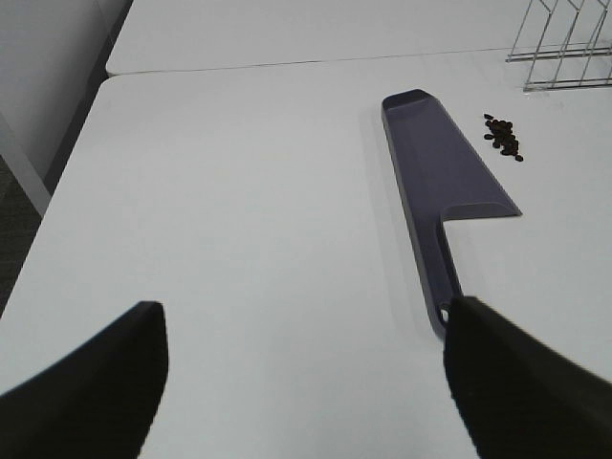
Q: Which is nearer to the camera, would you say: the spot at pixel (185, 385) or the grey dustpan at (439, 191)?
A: the spot at pixel (185, 385)
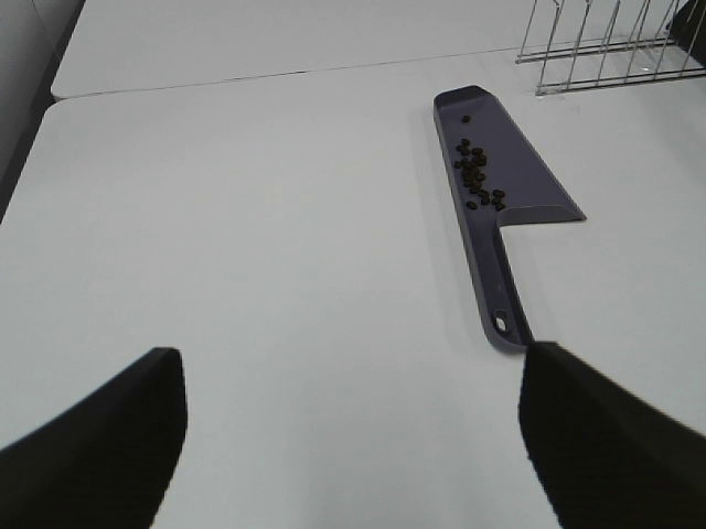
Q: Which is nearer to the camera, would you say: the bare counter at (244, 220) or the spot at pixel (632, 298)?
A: the spot at pixel (632, 298)
